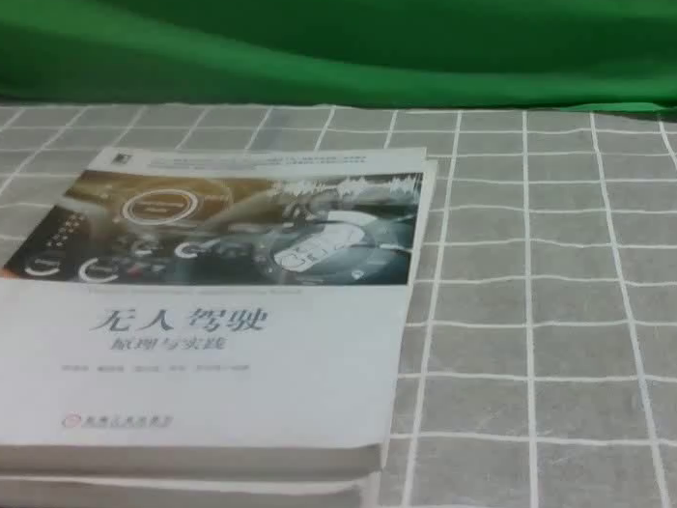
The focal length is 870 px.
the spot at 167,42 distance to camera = 63.0 cm
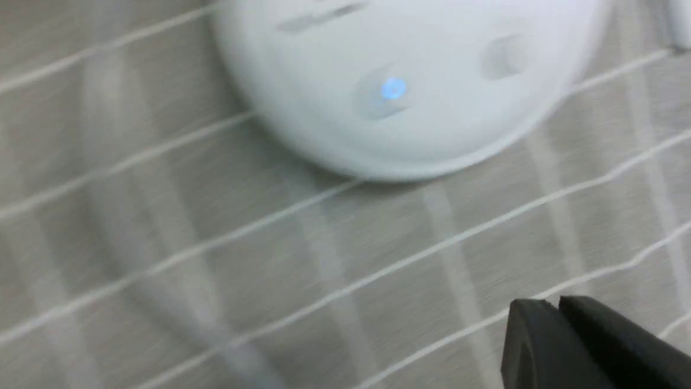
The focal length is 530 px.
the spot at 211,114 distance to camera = 19.5 cm
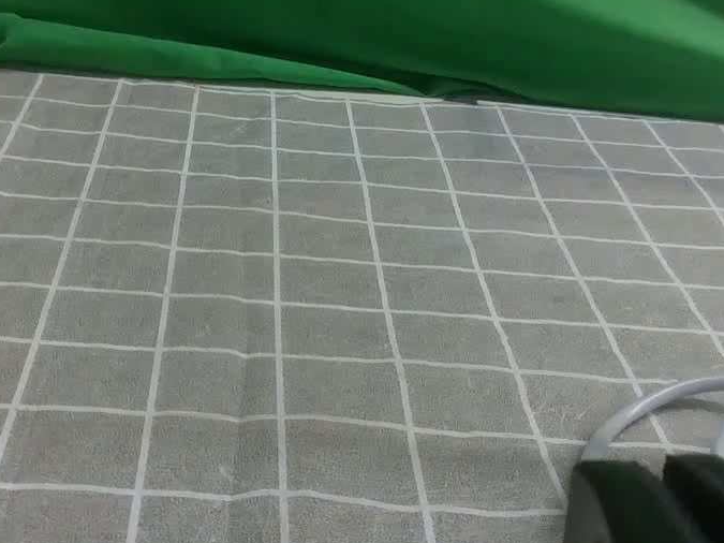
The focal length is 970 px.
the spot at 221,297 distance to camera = 38.8 cm
